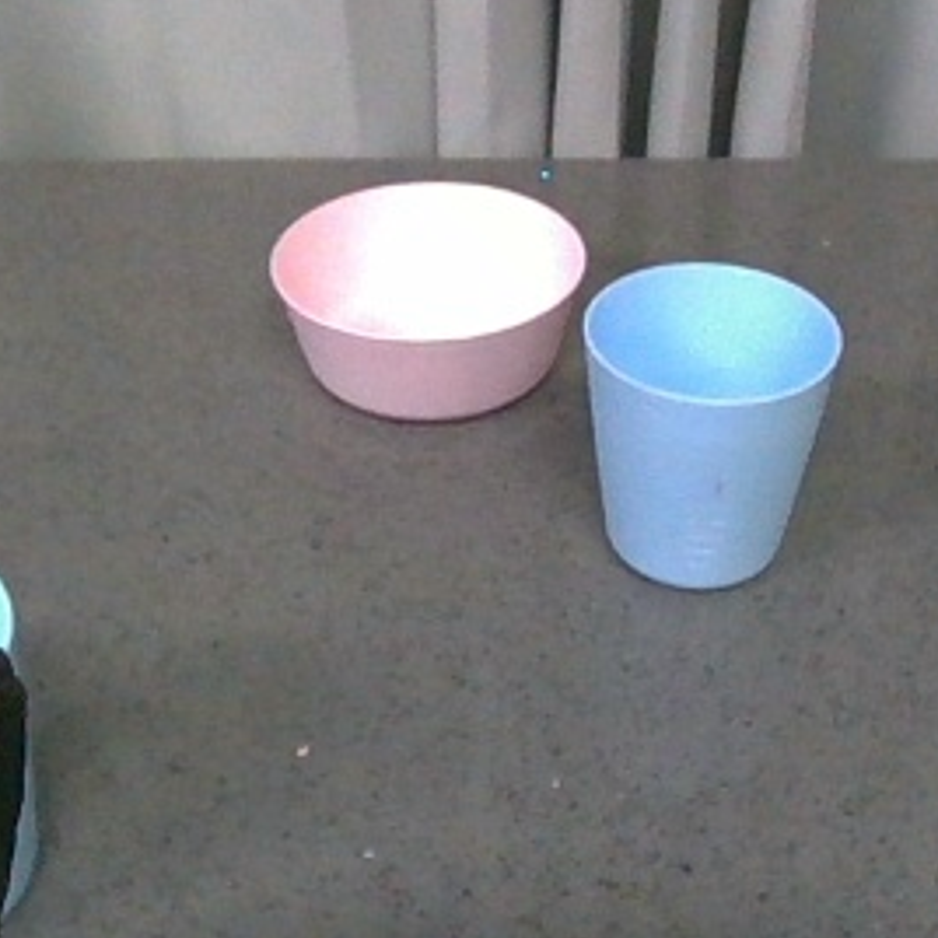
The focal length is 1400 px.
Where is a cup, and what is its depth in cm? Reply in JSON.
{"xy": [708, 355], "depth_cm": 46.0}
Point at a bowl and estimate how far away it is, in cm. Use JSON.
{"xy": [428, 292], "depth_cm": 59.1}
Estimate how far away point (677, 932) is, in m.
0.342
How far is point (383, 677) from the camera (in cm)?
41.5
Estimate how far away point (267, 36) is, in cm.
69.1
